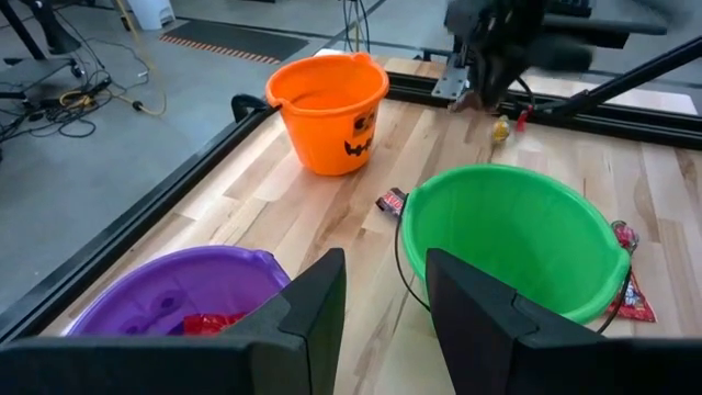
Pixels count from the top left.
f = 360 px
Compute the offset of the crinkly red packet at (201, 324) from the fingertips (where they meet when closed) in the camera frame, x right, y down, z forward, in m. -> [-0.151, 0.095, 0.216]
